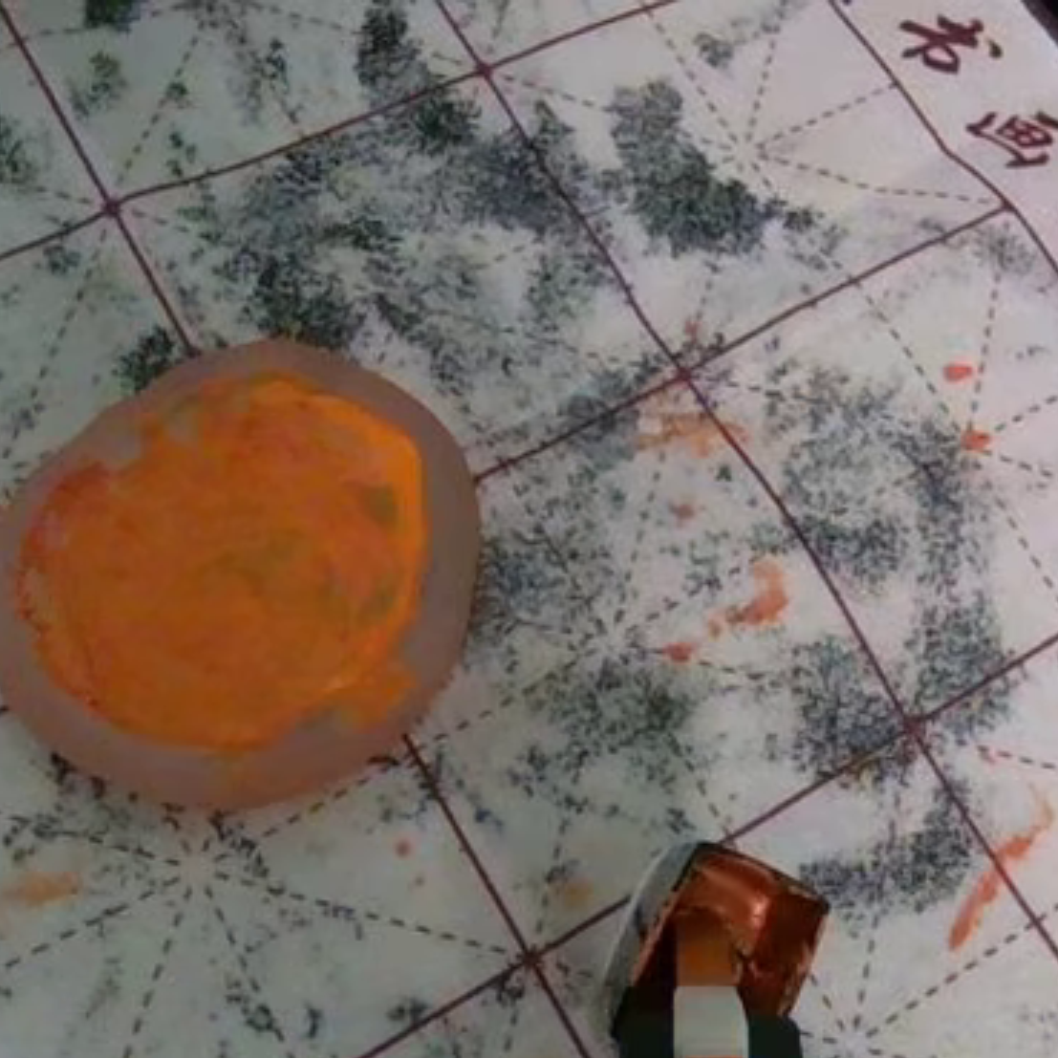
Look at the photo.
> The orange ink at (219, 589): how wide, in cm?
7.9
